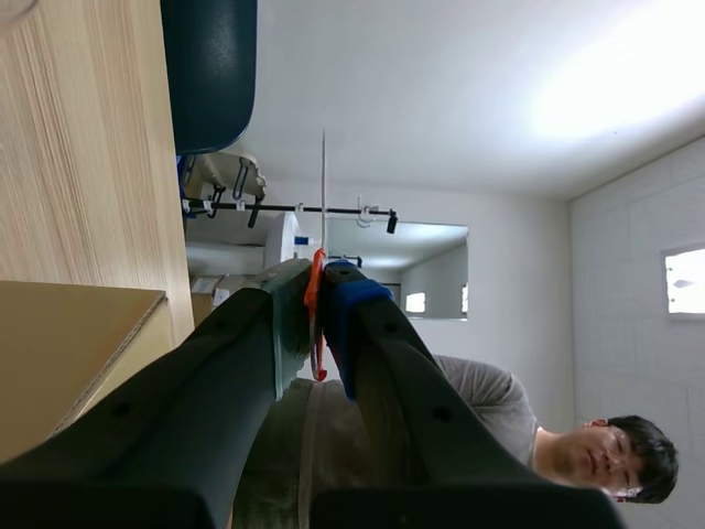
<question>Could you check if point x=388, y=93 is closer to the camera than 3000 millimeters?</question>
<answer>Yes</answer>
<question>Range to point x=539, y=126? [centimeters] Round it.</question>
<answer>Close to 179 centimeters.</answer>
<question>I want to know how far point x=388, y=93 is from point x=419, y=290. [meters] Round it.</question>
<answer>They're about 1.68 meters apart.</answer>
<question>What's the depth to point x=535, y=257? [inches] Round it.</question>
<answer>Close to 103 inches.</answer>
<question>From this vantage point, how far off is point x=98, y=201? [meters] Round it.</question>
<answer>Approximately 0.33 meters.</answer>
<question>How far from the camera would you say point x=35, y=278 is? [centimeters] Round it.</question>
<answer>Roughly 27 centimeters.</answer>
